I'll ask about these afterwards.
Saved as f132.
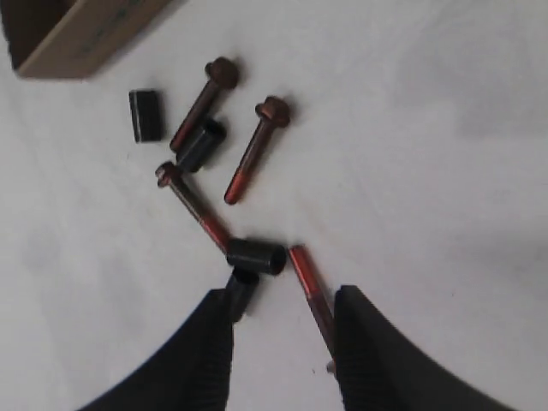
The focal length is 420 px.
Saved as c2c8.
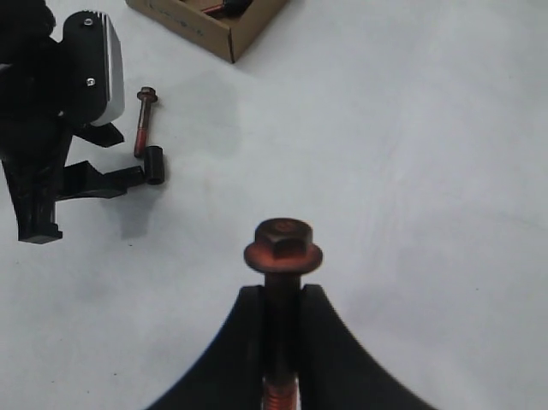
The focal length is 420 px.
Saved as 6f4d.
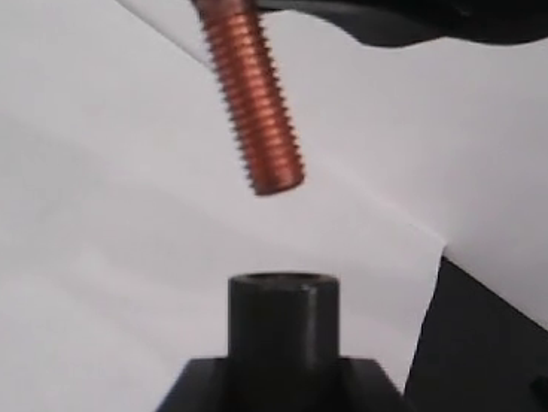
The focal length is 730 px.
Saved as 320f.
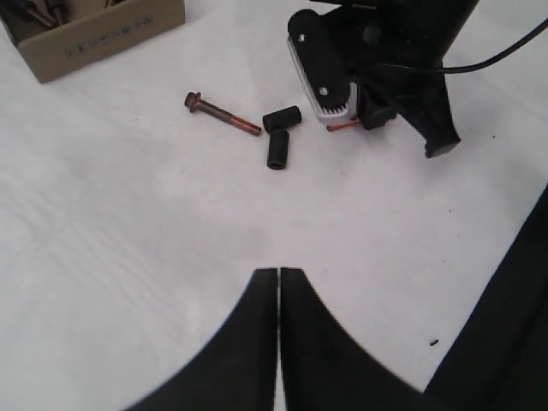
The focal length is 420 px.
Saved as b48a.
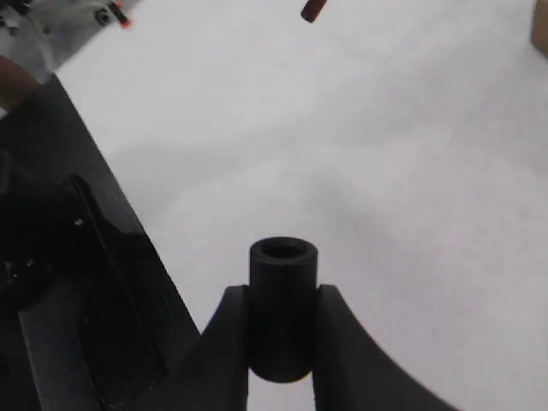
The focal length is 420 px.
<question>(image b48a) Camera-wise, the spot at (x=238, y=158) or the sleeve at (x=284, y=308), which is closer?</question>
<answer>The sleeve at (x=284, y=308)</answer>
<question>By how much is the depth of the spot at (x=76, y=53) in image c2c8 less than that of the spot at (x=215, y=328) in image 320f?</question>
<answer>7.5 cm</answer>
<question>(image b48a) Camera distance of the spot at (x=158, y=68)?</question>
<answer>Around 57.5 cm</answer>
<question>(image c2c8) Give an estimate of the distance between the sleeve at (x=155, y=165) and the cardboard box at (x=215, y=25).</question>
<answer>Around 15.3 cm</answer>
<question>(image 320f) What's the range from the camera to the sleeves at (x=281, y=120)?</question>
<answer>Around 38.3 cm</answer>
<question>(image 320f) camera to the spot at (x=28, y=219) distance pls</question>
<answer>Around 33.8 cm</answer>
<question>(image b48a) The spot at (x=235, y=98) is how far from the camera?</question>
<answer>Around 50.3 cm</answer>
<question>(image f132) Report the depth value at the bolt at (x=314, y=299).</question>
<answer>Around 23.4 cm</answer>
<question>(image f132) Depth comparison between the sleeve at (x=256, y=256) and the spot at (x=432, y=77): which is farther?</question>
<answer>The sleeve at (x=256, y=256)</answer>
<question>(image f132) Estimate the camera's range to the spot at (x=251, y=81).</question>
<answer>Around 24.5 cm</answer>
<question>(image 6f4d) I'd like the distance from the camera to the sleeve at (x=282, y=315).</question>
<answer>Around 10.7 cm</answer>
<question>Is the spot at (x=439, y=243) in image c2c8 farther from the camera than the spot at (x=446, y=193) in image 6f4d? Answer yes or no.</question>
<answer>No</answer>
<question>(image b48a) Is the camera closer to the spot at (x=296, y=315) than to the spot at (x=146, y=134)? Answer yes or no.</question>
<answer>Yes</answer>
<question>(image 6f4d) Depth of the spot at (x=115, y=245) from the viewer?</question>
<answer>Around 52.7 cm</answer>
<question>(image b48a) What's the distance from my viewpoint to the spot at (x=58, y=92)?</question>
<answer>Around 63.3 cm</answer>
